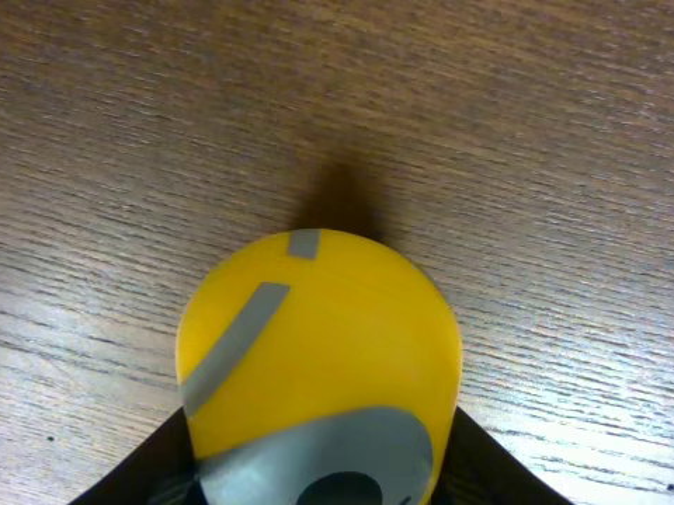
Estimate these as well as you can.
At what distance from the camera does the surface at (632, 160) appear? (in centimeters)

10.3 cm

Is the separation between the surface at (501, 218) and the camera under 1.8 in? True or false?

False

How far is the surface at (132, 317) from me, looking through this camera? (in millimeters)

128 mm

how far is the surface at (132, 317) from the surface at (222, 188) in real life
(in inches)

1.9 in

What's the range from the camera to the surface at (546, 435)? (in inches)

5.2 in

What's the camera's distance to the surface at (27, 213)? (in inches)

4.7 in

